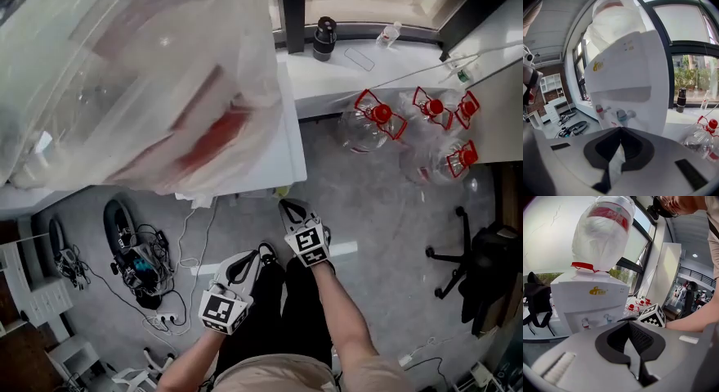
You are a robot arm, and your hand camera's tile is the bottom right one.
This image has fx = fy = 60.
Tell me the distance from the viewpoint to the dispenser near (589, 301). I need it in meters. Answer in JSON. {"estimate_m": 0.192}
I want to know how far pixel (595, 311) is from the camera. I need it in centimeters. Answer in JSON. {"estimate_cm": 24.5}
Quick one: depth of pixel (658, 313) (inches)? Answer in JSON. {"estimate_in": 5.2}
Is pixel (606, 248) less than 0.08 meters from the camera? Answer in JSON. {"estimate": false}
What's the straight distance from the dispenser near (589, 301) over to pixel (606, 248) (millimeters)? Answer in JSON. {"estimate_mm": 202}
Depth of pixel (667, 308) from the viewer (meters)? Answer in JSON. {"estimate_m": 1.707}
